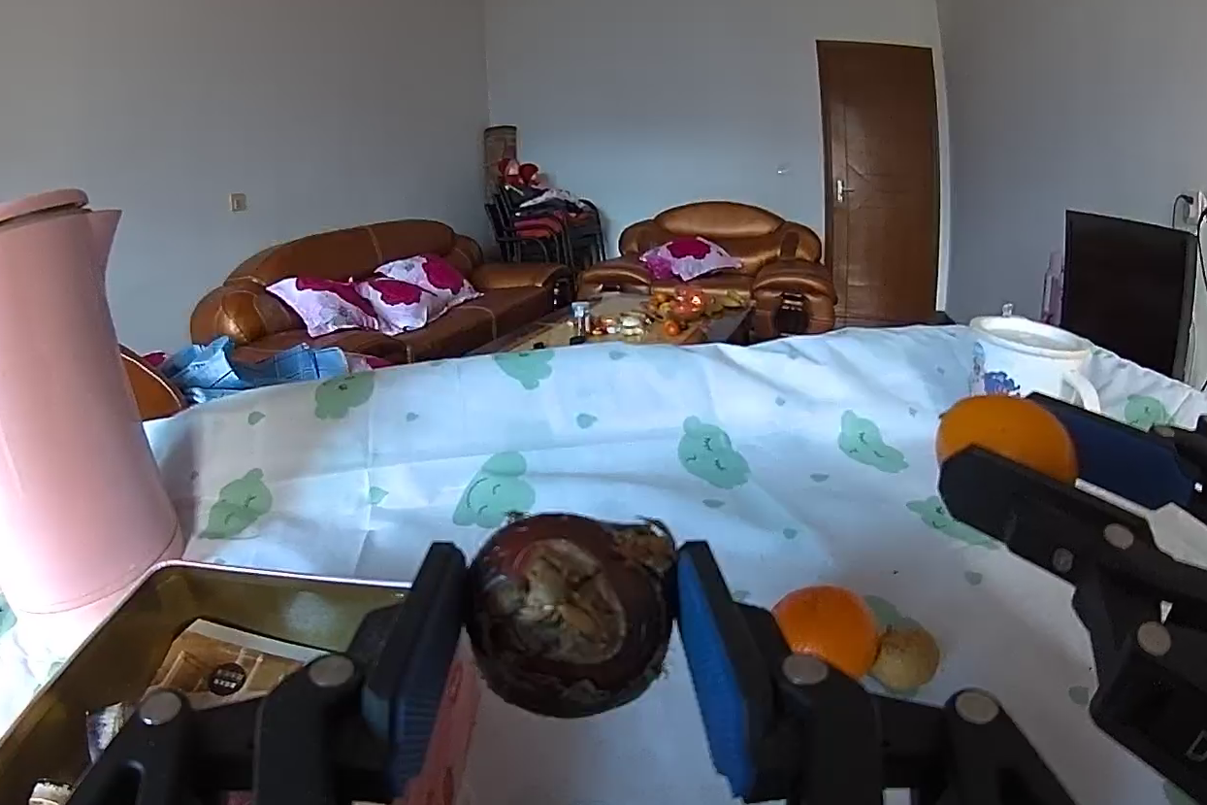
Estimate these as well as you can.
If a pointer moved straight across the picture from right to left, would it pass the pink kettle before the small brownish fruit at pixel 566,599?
no
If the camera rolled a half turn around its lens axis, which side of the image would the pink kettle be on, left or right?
right
